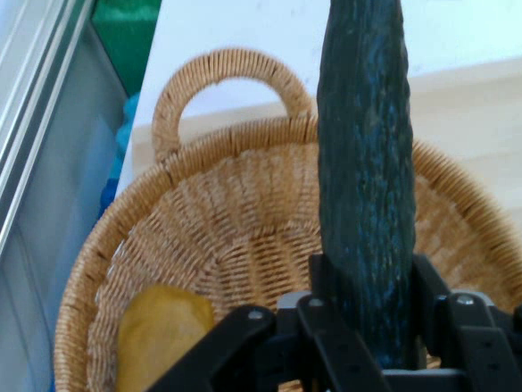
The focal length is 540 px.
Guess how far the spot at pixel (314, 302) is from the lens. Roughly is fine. 5 inches
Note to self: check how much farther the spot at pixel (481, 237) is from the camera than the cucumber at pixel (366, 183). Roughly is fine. 6 inches
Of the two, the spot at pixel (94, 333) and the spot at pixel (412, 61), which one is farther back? the spot at pixel (412, 61)
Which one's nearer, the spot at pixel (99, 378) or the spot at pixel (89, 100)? the spot at pixel (99, 378)
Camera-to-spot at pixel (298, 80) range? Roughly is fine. 14 inches
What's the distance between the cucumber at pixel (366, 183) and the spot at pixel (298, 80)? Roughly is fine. 8 inches
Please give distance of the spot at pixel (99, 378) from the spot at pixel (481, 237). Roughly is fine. 9 inches
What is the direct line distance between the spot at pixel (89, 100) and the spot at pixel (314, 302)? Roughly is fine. 29 inches
